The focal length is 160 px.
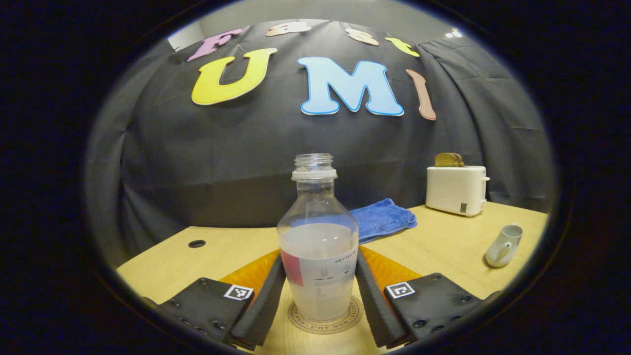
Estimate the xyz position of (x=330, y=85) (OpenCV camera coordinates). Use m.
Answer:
(0.051, -0.383, 0.469)

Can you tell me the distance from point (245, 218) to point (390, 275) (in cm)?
48.8

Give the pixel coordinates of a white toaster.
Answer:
(456, 190)

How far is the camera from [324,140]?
47.7cm

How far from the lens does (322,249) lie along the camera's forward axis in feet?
0.29

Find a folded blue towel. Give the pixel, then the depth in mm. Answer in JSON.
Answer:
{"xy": [382, 218], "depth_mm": 412}

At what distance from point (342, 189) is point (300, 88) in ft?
1.37

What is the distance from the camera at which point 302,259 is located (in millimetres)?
90

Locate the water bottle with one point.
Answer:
(318, 246)

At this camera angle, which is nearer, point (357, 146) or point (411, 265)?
point (411, 265)

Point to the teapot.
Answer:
(504, 245)

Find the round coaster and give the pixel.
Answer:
(327, 327)

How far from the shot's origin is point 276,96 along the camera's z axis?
45.5 centimetres

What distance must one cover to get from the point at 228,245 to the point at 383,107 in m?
0.71

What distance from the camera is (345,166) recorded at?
1.605 feet

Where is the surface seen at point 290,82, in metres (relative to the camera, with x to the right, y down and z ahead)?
(-0.091, -0.395, 0.455)

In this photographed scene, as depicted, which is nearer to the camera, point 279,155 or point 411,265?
point 411,265

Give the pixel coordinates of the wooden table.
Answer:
[443,246]

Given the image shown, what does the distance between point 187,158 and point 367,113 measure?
678 millimetres

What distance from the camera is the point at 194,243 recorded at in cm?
31.6

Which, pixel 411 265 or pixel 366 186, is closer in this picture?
pixel 411 265

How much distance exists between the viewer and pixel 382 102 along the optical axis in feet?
1.60

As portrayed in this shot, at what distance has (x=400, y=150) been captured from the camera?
1.666 ft
